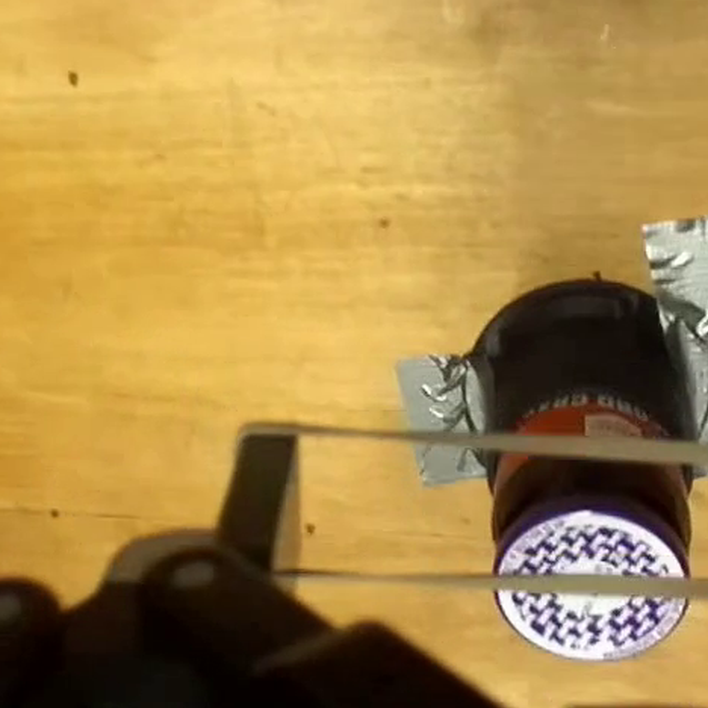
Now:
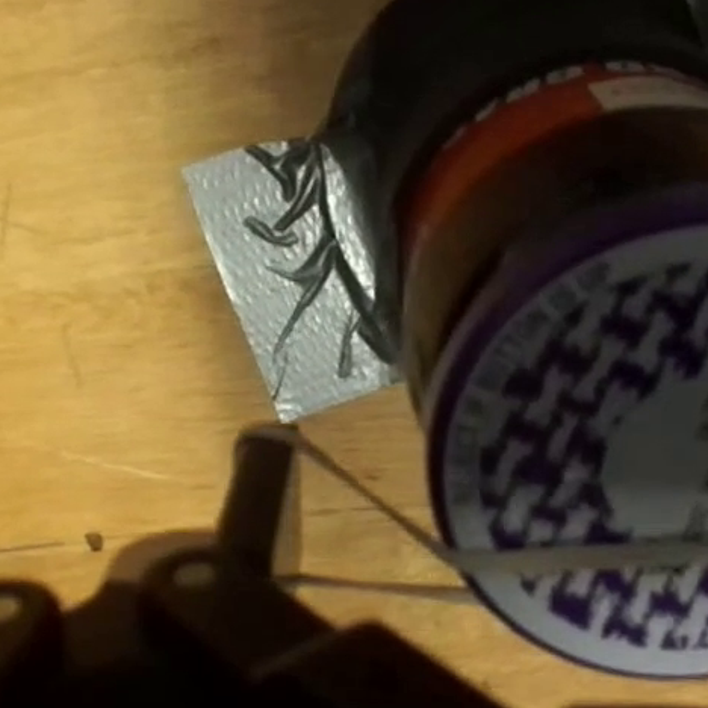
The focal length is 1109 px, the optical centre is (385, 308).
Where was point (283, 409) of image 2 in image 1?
[424, 479]
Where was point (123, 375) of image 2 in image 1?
[343, 450]
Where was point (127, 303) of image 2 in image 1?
[353, 415]
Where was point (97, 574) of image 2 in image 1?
[308, 546]
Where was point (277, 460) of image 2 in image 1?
on the gripper
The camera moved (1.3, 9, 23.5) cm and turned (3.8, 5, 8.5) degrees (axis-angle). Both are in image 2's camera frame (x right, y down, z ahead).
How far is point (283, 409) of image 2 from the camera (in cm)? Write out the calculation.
Same point in image 1: (424, 479)
Lens distortion: small
Without the rotation = (424, 479) rotated by (-3.8, -5, -8.5) degrees = (358, 554)
Disparity in y = 554 - 409 = 145 px
Pixels from centre = 554 - 308 = 246 px
Depth = (focal length * move down - pixels from centre * move ahead) / disparity = (1109 * 9 - 246 * 23.5) / 145 = (9981 - 5781) / 145 = 4200 / 145 = 29.0 cm
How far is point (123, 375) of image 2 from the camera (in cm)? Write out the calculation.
Same point in image 1: (343, 450)
Lens distortion: small
Without the rotation = (343, 450) rotated by (-3.8, -5, -8.5) degrees = (272, 538)
Disparity in y = 538 - 375 = 163 px
Pixels from centre = 538 - 308 = 230 px
Depth = (focal length * move down - pixels from centre * move ahead) / disparity = (1109 * 9 - 230 * 23.5) / 163 = (9981 - 5405) / 163 = 4576 / 163 = 28.1 cm
